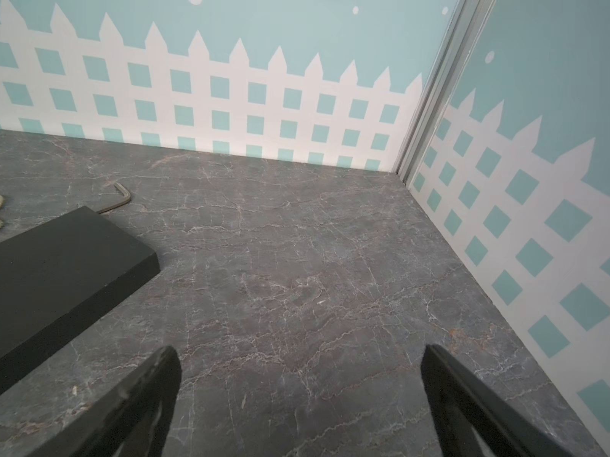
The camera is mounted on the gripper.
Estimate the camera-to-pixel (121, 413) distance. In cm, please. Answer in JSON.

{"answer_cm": 6.8}

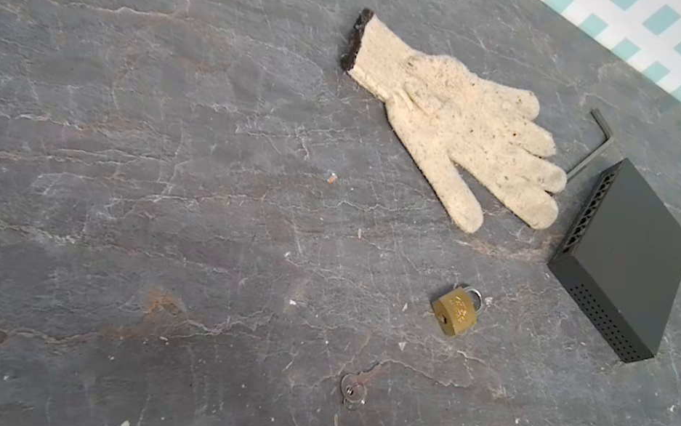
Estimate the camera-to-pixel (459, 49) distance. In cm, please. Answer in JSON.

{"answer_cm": 46.7}

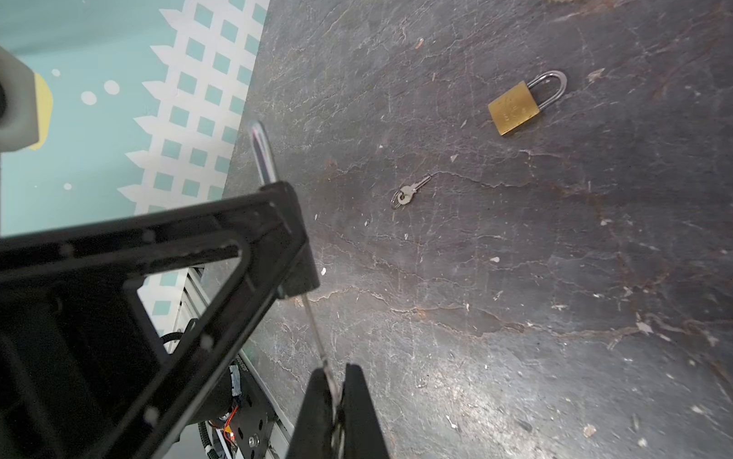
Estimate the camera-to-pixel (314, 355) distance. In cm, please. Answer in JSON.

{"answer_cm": 31.3}

